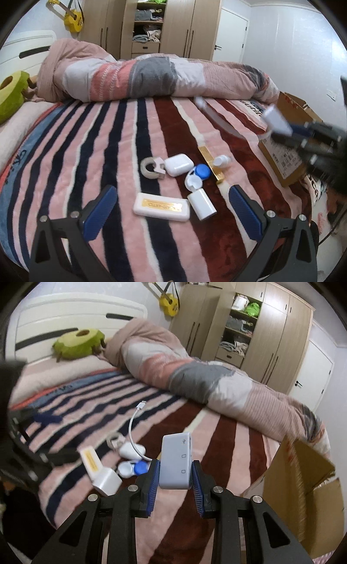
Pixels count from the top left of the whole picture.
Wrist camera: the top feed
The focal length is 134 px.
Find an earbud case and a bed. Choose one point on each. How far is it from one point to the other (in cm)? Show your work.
Earbud case: at (179, 164), depth ≈ 24.7 cm
Bed: at (87, 152), depth ≈ 25.6 cm
Offset in the image plane ≈ 20.7 cm
Depth offset = 25.6 − 24.7 = 0.9 cm
Distance = √(offset in the image plane² + depth offset²) = √(20.7² + 0.9²) = 20.7 cm
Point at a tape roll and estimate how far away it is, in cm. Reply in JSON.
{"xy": [150, 171], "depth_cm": 24.2}
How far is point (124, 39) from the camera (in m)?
1.137
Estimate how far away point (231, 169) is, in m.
0.267
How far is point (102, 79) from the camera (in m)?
0.404
